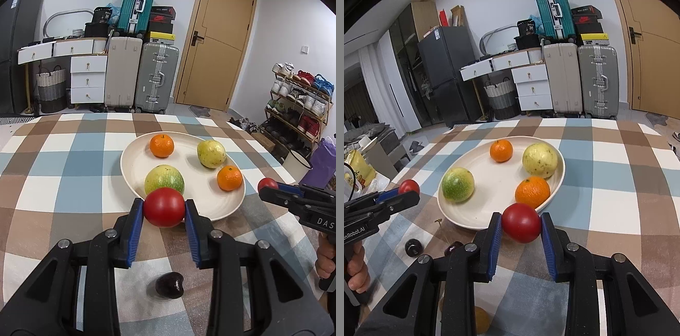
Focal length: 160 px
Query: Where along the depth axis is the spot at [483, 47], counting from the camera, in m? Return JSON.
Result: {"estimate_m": 1.84}
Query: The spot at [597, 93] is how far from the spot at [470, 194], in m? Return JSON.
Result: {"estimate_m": 1.64}
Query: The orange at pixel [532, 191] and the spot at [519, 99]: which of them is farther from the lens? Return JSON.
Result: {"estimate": "spot at [519, 99]"}
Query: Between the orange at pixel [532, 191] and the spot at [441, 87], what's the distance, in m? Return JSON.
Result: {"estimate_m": 2.38}
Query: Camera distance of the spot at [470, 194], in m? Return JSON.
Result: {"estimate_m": 0.24}
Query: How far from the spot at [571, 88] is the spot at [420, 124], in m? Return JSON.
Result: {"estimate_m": 2.91}
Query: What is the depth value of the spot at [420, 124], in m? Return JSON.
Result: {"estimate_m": 2.85}
